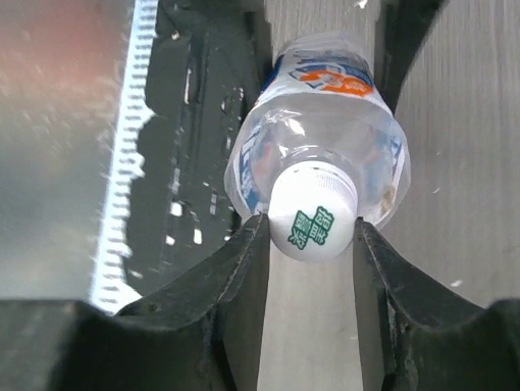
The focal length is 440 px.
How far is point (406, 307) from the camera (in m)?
0.075
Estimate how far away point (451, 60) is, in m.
0.410
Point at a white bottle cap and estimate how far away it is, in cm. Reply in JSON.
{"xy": [312, 199], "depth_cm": 14.2}
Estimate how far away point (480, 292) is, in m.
0.368
